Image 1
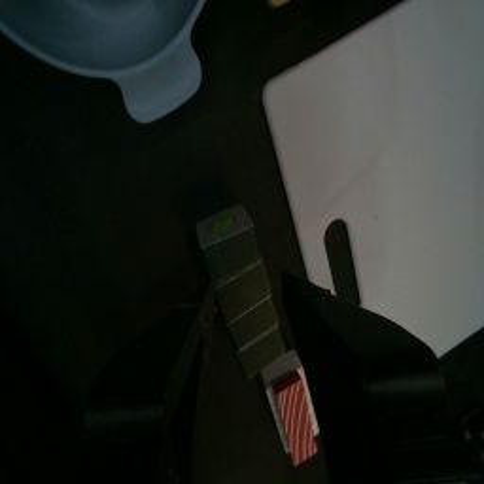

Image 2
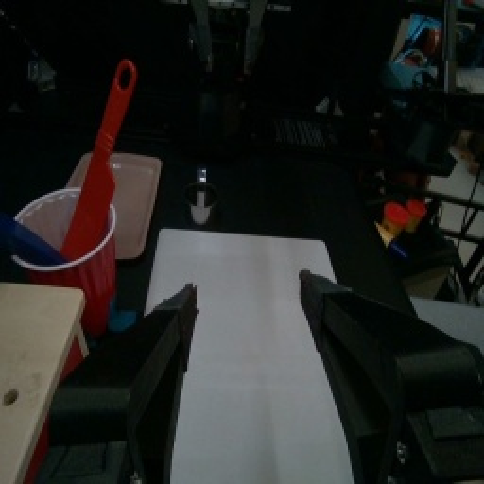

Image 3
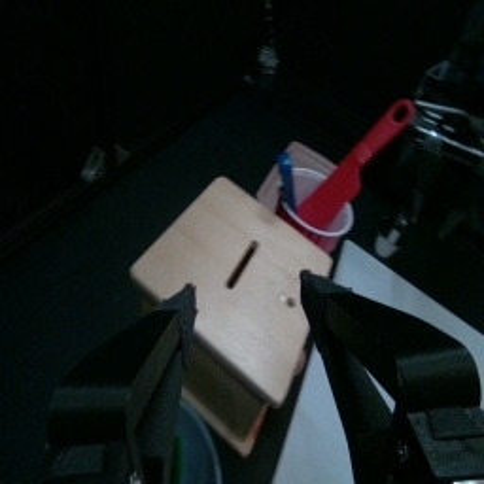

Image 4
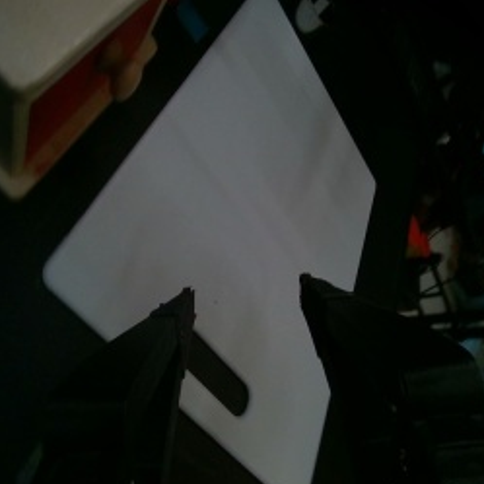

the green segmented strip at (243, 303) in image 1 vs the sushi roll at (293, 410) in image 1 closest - The green segmented strip
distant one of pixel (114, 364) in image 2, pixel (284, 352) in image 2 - Pixel (284, 352) in image 2
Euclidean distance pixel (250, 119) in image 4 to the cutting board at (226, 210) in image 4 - 87mm
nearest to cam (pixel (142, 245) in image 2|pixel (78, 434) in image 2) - Pixel (78, 434) in image 2
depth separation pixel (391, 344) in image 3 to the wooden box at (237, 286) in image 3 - 194mm
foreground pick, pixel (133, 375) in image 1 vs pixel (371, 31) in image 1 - Pixel (133, 375) in image 1
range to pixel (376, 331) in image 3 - 86mm
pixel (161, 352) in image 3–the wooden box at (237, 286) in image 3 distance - 180mm
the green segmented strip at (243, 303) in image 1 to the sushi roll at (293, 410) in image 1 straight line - 105mm
